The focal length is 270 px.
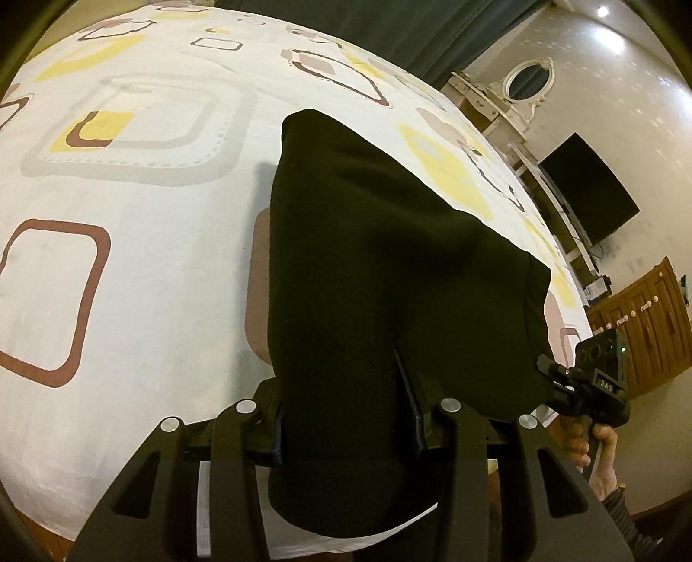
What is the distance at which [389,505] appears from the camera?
2.54 inches

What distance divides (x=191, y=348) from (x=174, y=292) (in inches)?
1.23

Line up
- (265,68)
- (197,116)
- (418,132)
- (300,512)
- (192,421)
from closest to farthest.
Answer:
(300,512) < (192,421) < (197,116) < (265,68) < (418,132)

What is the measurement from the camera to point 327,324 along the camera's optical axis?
0.095 metres

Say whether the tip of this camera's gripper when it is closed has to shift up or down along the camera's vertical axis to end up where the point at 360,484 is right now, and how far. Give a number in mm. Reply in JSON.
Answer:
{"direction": "down", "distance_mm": 28}

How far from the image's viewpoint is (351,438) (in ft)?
0.252

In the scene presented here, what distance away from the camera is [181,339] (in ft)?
0.356

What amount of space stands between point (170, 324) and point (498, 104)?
303.6cm

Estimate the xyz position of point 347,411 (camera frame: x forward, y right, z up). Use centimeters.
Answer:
(8.2, 0.0, -4.1)

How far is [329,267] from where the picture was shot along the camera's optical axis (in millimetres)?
106

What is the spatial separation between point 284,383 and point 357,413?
27mm

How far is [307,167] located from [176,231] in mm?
86

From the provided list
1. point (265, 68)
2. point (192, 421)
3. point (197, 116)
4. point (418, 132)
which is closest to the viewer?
point (192, 421)

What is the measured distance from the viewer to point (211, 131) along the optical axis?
185 millimetres

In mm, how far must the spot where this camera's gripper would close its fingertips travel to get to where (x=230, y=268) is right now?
81

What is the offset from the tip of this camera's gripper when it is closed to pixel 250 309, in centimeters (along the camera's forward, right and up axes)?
(0.4, -5.2, 2.3)

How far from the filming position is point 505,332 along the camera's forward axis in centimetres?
18.3

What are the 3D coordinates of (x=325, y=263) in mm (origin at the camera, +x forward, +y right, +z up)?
(106, -9, 10)

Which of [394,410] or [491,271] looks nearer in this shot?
[394,410]

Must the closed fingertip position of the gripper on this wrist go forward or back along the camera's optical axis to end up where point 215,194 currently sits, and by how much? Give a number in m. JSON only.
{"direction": "forward", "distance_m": 0.027}

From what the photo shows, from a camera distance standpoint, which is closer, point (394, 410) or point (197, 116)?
point (394, 410)

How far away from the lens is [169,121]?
16.6 cm

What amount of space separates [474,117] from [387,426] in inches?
109.19

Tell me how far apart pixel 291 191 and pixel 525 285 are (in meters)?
0.232

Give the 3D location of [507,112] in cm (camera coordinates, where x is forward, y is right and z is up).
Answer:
(178.1, 154.3, 169.4)

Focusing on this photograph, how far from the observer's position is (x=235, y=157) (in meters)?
0.182

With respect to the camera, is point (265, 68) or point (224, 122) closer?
point (224, 122)
